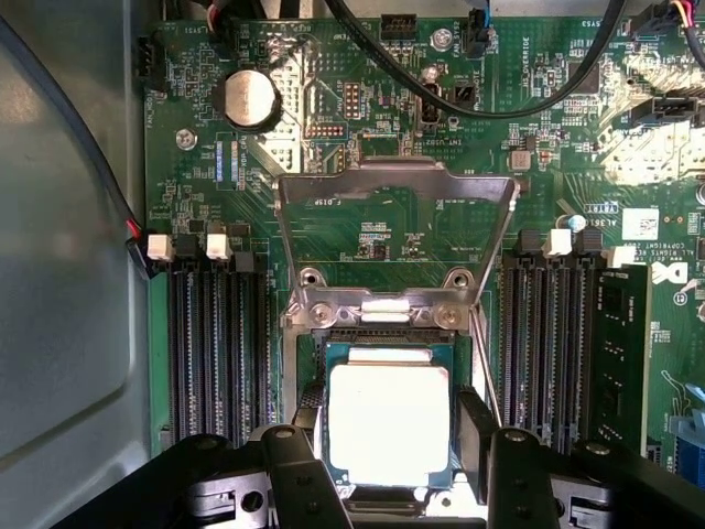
In this picture, how far from the camera is pixel (x=337, y=27), in inches?
around 6 in

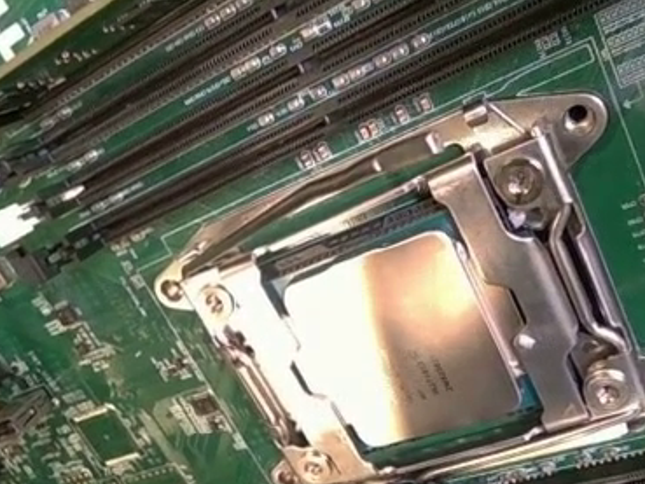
In this picture, how far from the camera is pixel (x=586, y=276), in inches?
around 5 in

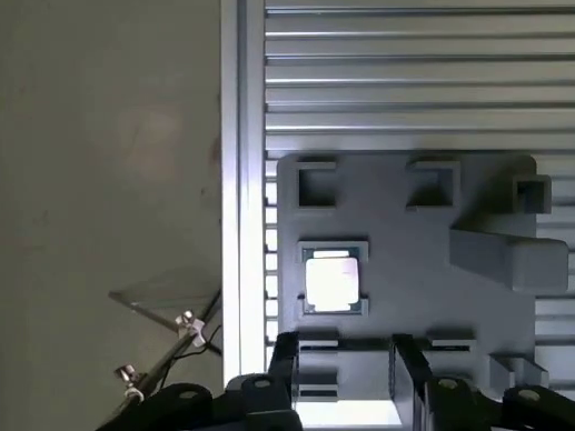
In this picture, how far from the camera is the cpu at pixel (x=334, y=281), in inches?
around 14 in

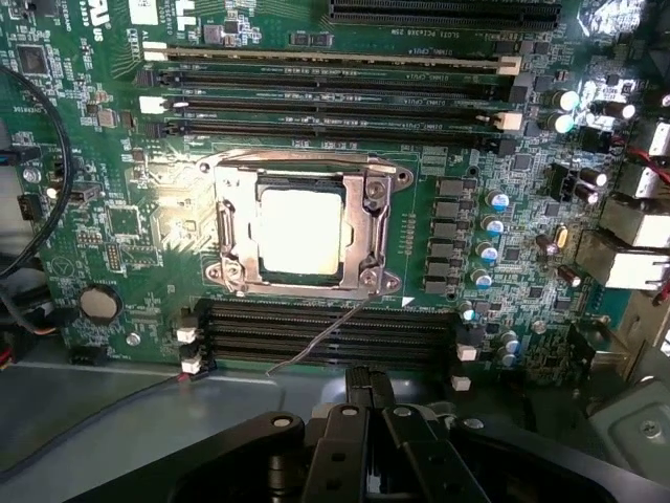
In this picture, how far from the camera is the green motherboard at pixel (x=116, y=220), in inches?
around 8 in

